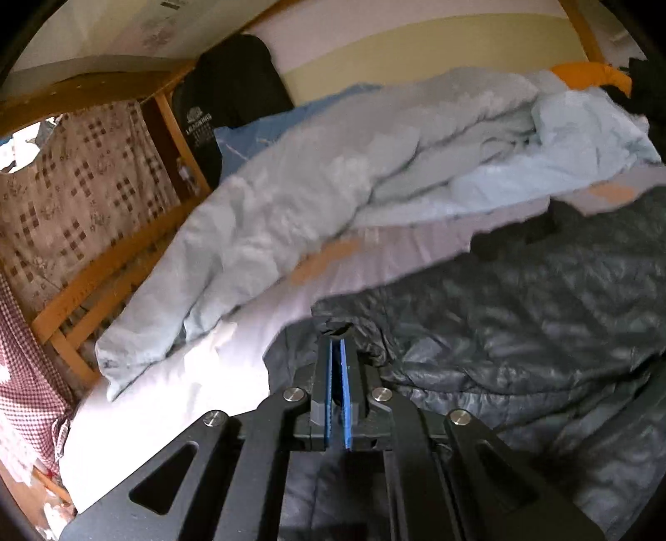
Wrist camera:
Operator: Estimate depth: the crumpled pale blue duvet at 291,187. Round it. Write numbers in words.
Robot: fifty-four centimetres
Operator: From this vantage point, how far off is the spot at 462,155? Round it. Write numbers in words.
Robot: forty-four centimetres
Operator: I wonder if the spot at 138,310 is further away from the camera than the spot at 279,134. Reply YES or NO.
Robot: NO
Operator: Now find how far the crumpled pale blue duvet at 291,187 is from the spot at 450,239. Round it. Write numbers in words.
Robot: thirty-five centimetres
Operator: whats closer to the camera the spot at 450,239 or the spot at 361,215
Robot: the spot at 450,239
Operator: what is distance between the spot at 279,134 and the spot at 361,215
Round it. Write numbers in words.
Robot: fifty-five centimetres
